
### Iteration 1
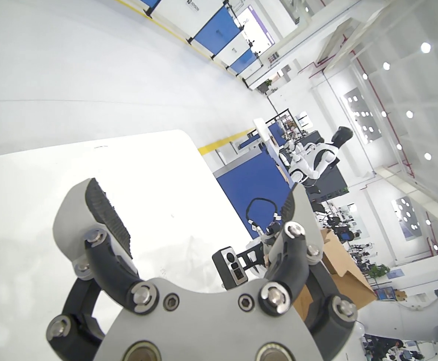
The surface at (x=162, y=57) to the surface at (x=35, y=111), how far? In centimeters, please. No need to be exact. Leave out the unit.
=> 216
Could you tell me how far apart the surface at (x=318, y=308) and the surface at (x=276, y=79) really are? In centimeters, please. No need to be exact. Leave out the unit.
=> 756
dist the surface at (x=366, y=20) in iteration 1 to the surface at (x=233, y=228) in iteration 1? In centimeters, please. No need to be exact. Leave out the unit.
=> 583
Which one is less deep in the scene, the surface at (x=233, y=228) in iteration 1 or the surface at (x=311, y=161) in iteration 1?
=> surface at (x=233, y=228) in iteration 1

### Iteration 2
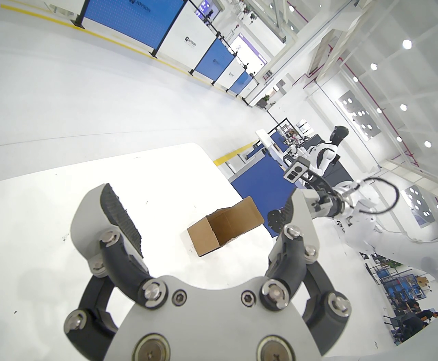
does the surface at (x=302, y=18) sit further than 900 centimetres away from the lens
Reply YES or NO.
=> NO
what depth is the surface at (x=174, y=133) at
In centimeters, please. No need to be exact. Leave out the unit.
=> 204
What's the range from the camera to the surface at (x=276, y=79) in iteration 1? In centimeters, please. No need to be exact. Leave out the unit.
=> 635
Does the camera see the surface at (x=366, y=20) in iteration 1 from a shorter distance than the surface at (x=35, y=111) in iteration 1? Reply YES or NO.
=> NO
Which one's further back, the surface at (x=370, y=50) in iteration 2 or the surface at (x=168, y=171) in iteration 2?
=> surface at (x=370, y=50) in iteration 2
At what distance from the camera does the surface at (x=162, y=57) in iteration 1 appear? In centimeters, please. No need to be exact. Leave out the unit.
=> 248
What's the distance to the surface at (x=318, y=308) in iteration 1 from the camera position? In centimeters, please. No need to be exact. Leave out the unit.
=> 7
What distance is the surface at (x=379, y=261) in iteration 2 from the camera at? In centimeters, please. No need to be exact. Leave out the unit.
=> 531
